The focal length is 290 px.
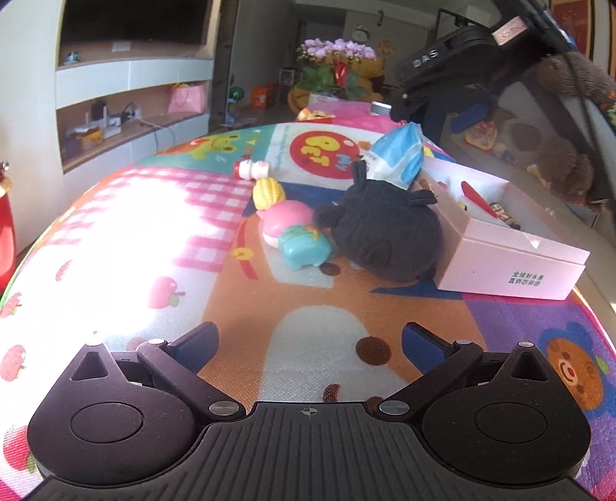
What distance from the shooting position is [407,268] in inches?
7.74

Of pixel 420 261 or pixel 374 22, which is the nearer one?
pixel 420 261

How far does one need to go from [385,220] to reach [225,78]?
3.034 meters

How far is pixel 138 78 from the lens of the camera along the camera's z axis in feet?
4.389

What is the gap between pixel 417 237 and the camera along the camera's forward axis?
190 mm

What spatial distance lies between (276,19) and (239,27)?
1.401 m

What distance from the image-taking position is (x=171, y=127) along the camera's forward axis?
184.1 centimetres

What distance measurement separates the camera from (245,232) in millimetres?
252

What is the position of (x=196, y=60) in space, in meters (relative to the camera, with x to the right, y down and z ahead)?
(-0.928, -1.606, 1.862)

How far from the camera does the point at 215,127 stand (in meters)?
2.576

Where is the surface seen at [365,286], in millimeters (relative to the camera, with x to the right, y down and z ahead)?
(43, 24, 217)

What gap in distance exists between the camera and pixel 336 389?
0.468ft

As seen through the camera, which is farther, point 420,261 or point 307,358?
point 420,261

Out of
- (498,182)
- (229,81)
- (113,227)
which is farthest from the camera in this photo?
(229,81)

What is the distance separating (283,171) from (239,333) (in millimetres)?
271

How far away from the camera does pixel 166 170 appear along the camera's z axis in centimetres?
33.9

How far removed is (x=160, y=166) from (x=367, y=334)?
1.127 ft

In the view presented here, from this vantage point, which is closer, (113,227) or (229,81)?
(113,227)

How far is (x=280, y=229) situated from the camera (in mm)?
223

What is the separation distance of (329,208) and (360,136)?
333 millimetres

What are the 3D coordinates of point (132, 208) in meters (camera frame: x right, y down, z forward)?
(-0.182, -0.047, 0.254)

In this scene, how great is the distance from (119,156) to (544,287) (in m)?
1.933

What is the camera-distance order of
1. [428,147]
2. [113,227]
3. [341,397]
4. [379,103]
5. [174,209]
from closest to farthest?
[341,397] → [113,227] → [174,209] → [428,147] → [379,103]
